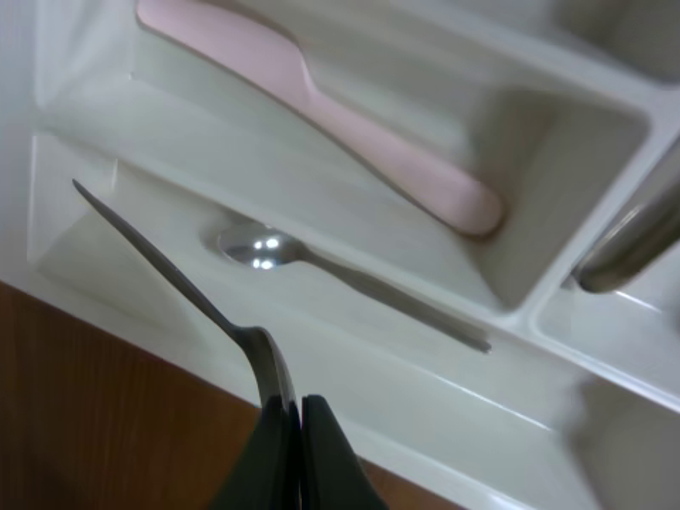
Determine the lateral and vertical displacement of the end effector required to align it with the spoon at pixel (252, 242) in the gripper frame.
23 millimeters left, then 21 millimeters down
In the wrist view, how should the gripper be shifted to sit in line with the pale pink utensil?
38 millimeters left, then 73 millimeters up
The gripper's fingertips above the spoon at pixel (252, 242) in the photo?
Nope
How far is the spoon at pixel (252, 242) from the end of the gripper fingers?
About 138 millimeters
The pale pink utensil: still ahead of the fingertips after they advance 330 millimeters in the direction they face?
Nope
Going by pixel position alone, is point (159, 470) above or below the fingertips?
Below
